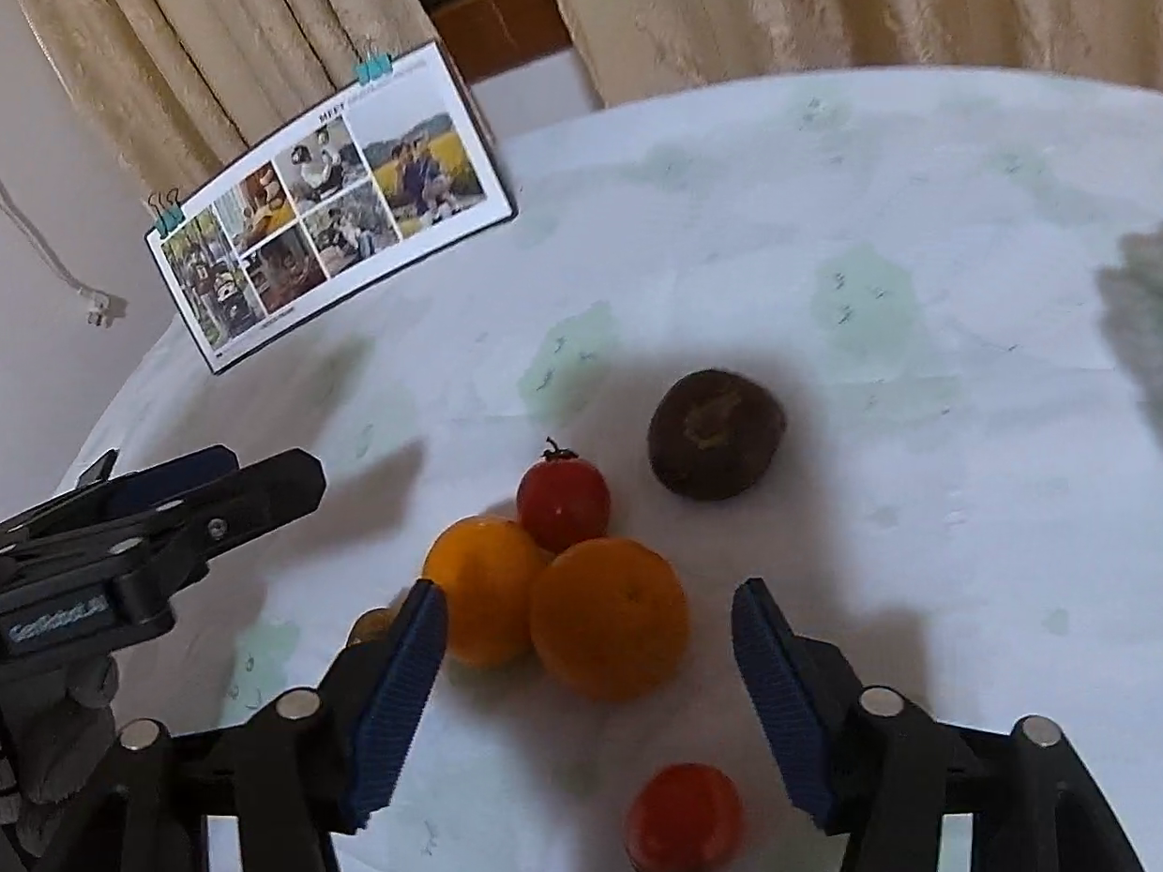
Question: Sorting by position in the frame with the lowest in the image listed first, which of the dark brown round fruit near (718,429) or the small orange near (609,620) comes first?
1: the small orange 2: the dark brown round fruit
Answer: 1

Question: Using a depth slice that isolates whichever of the tomato near (682,832) and the dark brown round fruit near (718,429) is nearer, would the slice contain the dark brown round fruit near (718,429)?
1: yes 2: no
Answer: 2

Question: Would the dark brown round fruit near (718,429) need a longer hook than the tomato near (682,832) to pull it in to the camera?
1: no 2: yes
Answer: 2

